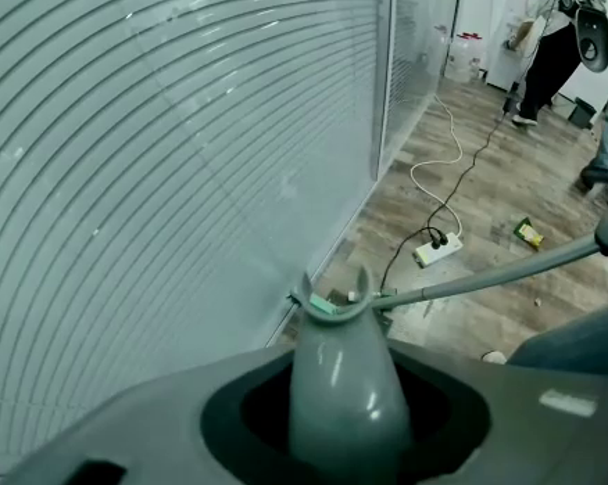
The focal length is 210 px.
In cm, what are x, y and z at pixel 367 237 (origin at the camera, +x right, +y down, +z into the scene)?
(26.0, -2.0, 83.1)

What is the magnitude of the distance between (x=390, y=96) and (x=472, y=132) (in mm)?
904

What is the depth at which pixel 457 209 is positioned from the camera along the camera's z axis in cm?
79.7

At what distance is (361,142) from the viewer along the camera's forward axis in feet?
2.186

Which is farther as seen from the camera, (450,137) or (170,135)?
(450,137)

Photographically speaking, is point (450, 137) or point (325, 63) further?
point (450, 137)

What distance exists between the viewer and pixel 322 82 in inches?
14.64

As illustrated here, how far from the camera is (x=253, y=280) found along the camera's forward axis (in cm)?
50.3

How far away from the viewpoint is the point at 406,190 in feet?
2.986

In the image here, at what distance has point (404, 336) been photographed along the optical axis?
2.016ft

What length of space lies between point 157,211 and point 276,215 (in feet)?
0.845

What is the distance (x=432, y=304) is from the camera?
0.640m

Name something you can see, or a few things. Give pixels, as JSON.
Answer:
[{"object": "grey dustpan handle", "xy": [349, 390]}]

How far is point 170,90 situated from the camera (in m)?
0.186

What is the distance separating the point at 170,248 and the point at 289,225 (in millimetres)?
296

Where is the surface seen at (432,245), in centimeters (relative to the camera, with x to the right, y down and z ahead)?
(49.3, 1.5, 71.2)

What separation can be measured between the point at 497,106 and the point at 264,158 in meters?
2.236

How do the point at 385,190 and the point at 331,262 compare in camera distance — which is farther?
the point at 385,190
